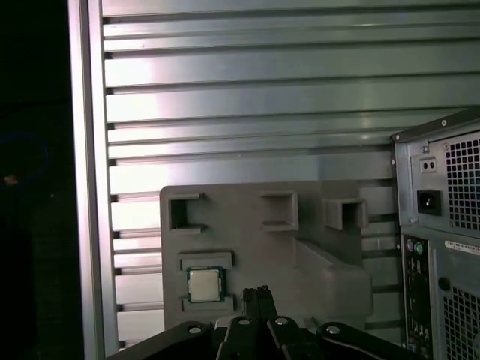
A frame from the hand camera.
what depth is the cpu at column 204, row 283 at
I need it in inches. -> 12.0 inches.
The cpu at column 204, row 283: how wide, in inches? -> 1.6 inches.
